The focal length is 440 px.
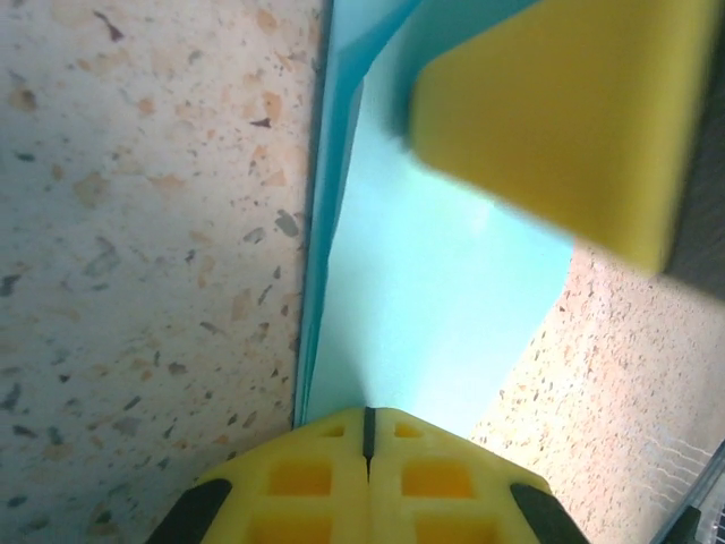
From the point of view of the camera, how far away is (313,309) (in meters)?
0.079

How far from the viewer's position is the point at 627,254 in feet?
0.160

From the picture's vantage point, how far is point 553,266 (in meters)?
0.133

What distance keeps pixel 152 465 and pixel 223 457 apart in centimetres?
1.2

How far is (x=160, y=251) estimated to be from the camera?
61 millimetres

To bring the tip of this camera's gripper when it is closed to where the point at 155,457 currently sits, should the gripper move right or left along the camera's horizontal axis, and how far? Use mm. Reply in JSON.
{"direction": "left", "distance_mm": 33}

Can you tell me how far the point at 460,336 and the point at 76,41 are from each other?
0.094 m

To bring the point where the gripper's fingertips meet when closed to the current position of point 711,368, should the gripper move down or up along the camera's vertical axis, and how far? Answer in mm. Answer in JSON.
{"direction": "down", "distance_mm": 43}

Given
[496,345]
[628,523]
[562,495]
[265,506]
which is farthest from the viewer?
[628,523]

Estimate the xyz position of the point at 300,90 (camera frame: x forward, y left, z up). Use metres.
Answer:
(0.069, 0.010, 0.028)

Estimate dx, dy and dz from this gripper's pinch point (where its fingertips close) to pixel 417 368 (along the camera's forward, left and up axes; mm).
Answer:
(10, -12, 12)

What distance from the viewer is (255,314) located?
0.238 feet

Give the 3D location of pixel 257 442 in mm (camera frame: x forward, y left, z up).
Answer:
(78, 19, -31)

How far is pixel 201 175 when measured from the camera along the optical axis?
0.062 meters

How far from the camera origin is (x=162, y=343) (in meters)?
0.064

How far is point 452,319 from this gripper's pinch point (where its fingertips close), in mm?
34

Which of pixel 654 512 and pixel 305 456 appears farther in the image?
pixel 654 512

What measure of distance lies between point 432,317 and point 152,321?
0.199ft

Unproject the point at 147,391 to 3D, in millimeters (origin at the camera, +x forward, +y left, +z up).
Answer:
(64, 31, -17)

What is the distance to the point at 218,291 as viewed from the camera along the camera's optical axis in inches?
2.65

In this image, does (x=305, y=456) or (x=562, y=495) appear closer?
(x=305, y=456)

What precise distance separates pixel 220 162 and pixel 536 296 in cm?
10.2

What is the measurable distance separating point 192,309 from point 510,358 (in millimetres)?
97

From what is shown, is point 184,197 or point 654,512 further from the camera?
point 654,512

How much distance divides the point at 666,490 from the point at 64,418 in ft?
1.369

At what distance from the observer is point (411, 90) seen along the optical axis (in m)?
0.080

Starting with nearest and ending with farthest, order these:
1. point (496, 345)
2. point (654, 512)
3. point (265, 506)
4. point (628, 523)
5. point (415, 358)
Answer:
point (265, 506) < point (415, 358) < point (496, 345) < point (628, 523) < point (654, 512)
